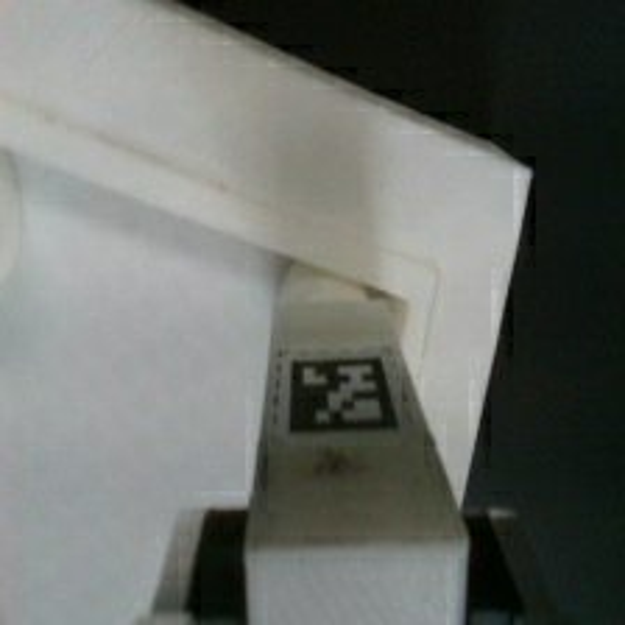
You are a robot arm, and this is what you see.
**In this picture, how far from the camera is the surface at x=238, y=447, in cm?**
around 16.0 cm

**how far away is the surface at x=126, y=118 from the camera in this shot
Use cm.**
around 11.0 cm

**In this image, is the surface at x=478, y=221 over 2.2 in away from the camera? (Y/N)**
Y

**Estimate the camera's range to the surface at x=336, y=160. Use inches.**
around 4.5 in

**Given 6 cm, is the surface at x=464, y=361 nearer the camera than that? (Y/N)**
N

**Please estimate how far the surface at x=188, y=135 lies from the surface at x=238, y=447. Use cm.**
around 7.2 cm

